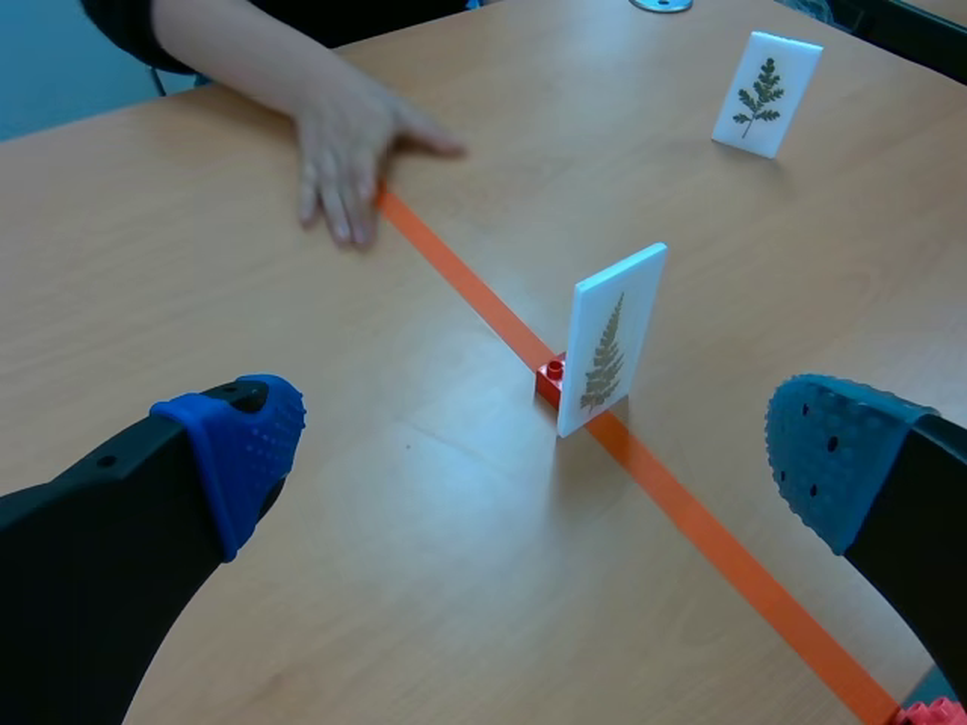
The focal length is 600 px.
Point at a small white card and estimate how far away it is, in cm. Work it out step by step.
Position in the image: (777, 67)
Edge pixels: (733, 79), (797, 105)
Apparent size = √((797 − 733)² + (105 − 79)²) = 69 px
Physical size ≈ 5.7 cm
Depth = focal length × physical size / apparent size = 600 × 5.7 / 69 = 49.6 cm
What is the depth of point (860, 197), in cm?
49.5
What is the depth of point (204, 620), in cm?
28.1
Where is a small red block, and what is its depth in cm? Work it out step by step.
Position in the image: (552, 370)
Edge pixels: (550, 361), (550, 404)
Apparent size = 404 − 361 = 43 px
Physical size ≈ 2.5 cm
Depth = focal length × physical size / apparent size = 600 × 2.5 / 43 = 34.9 cm
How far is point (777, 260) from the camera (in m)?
0.44
